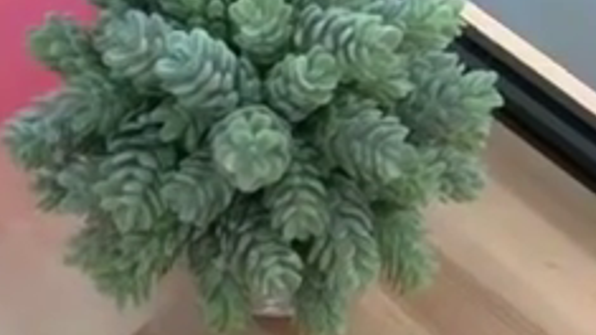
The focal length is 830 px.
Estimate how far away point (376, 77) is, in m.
0.23
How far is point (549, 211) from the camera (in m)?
0.36
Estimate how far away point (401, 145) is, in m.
0.23
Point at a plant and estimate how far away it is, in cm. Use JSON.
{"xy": [265, 118], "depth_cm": 21.3}
